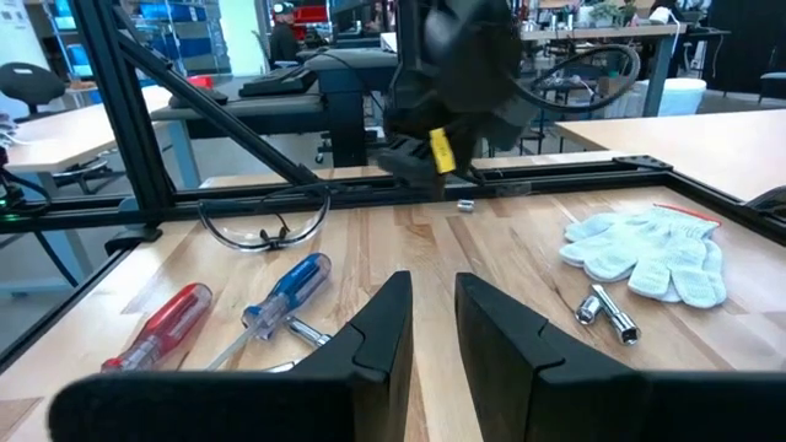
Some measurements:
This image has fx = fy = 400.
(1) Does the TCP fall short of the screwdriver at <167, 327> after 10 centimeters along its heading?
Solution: Yes.
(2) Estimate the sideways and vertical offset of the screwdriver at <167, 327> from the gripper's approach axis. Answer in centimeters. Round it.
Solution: 19 centimeters left; 13 centimeters down.
